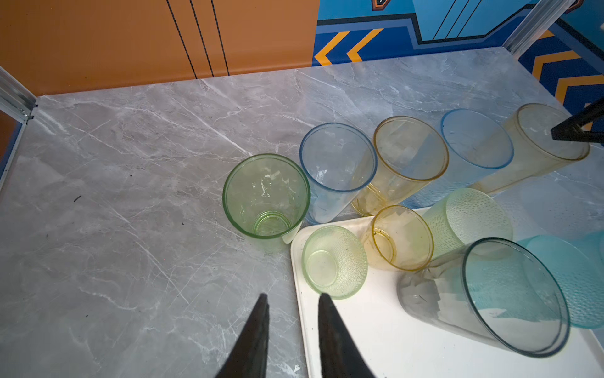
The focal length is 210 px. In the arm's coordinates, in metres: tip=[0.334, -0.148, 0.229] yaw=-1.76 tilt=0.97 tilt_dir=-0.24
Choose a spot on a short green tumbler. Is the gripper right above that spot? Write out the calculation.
Short green tumbler: pixel (254, 183)
Where the gripper would land: (281, 309)
Gap right in the image ≈ -0.034 m
Gap up in the image ≈ 0.116 m
Image right, in the arm's axes = (cos(yaw), sin(yaw)) = (cos(-1.76), sin(-1.76)) = (-0.188, -0.982)
Image up, in the arm's axes = (-sin(yaw), cos(yaw)) = (0.982, -0.188)
Move = gap right · image right + gap up · image up = -0.034 · (-0.188, -0.982) + 0.116 · (0.982, -0.188) = (0.120, 0.012) m
New position = tip + move = (0.334, -0.148) + (0.120, 0.012) = (0.454, -0.136) m
Distance to move = √(0.120² + 0.012²) = 0.121 m
Lined up (within 0.02 m)? 0.121 ≥ 0.02, so no
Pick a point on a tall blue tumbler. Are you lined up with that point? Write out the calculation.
Tall blue tumbler: pixel (479, 142)
Where the gripper would land: (281, 309)
Gap right in the image ≈ 0.246 m
Gap up in the image ≈ 0.172 m
Image right, in the arm's axes = (cos(yaw), sin(yaw)) = (cos(-1.76), sin(-1.76)) = (-0.188, -0.982)
Image up, in the arm's axes = (-sin(yaw), cos(yaw)) = (0.982, -0.188)
Move = gap right · image right + gap up · image up = 0.246 · (-0.188, -0.982) + 0.172 · (0.982, -0.188) = (0.123, -0.274) m
New position = tip + move = (0.334, -0.148) + (0.123, -0.274) = (0.457, -0.422) m
Distance to move = √(0.123² + (-0.274)²) = 0.300 m
Lined up (within 0.02 m)? 0.300 ≥ 0.02, so no
